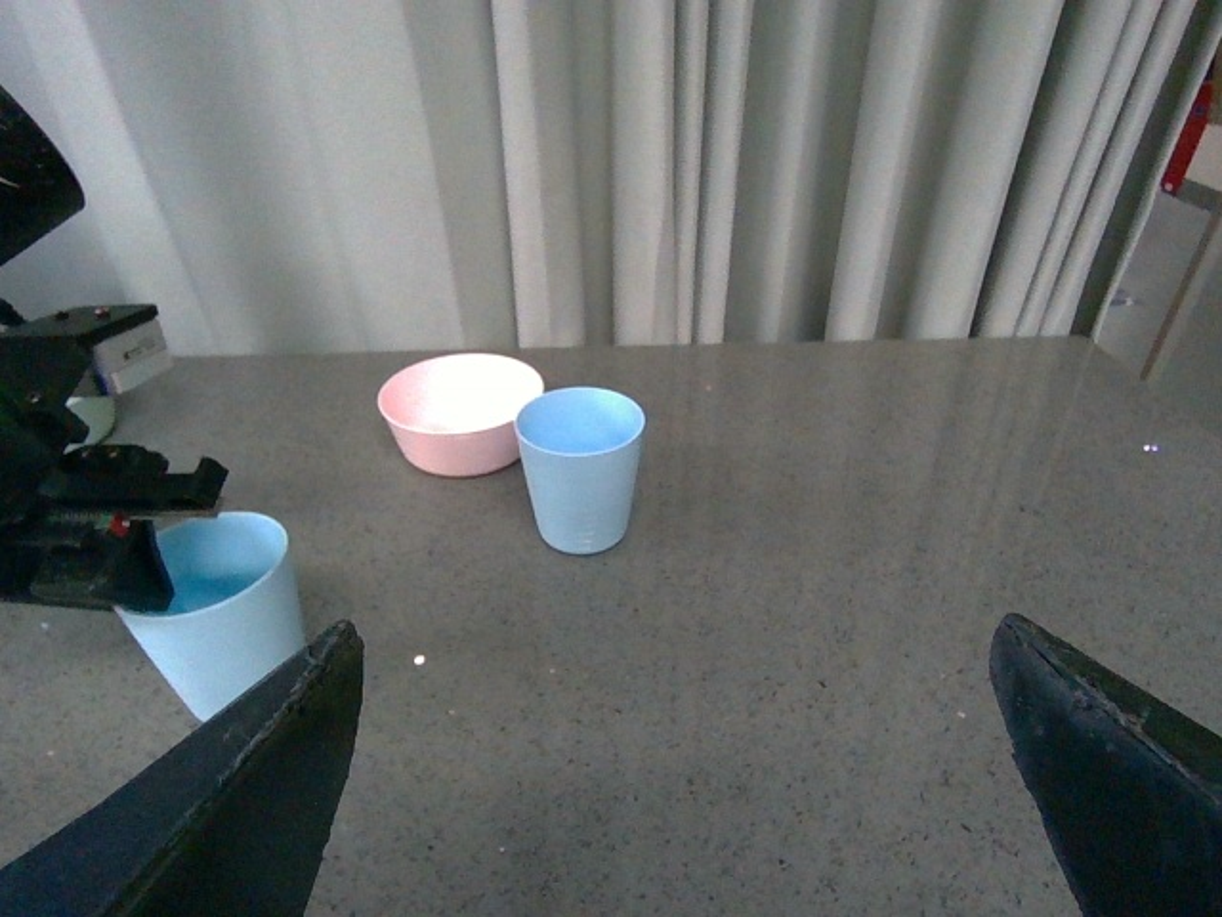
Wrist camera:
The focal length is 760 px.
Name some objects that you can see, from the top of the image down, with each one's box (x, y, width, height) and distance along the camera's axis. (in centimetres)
white curtain: [0, 0, 1222, 353]; 64.2 cm
pink bowl: [378, 353, 166, 125]; 60.7 cm

